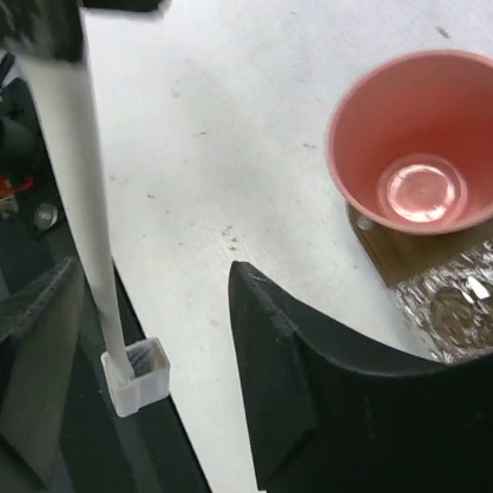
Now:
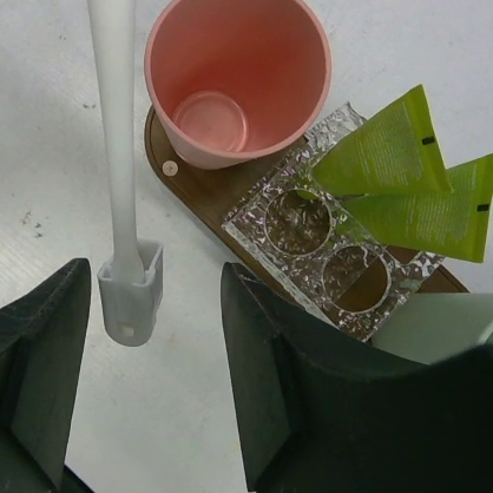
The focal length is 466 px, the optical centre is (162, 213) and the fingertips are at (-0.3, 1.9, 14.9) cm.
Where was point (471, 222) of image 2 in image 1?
out of view
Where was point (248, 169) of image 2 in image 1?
[452, 239]
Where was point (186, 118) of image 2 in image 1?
[390, 182]
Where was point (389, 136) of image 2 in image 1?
out of view
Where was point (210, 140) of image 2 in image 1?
[412, 207]
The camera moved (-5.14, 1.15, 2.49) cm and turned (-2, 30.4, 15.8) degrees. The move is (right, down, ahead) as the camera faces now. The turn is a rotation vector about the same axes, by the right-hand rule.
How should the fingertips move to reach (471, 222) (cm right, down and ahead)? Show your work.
In image 1: out of view, so can't triangulate
Depth by eye ≈ 19.3 cm
Right of the camera ≈ 13.0 cm
Down from the camera ≈ 0.4 cm
Offset = (right, down, depth) - fingertips = (13.0, 0.4, 19.3) - (-0.3, 1.9, 14.9) = (13.3, -1.5, 4.4) cm
Between the fingers? no
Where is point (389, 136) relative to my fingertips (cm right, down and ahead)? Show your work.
In image 1: out of view, so can't triangulate
Depth by eye ≈ 21.1 cm
Right of the camera = (x - centre x) · depth / focal length = (389 - 162) · 21.1 / 466 = 10.3 cm
Down from the camera = (y - centre y) · depth / focal length = (136 - 213) · 21.1 / 466 = -3.5 cm
Offset = (right, down, depth) - fingertips = (10.3, -3.5, 21.1) - (-0.3, 1.9, 14.9) = (10.6, -5.4, 6.2) cm
Between the fingers? no
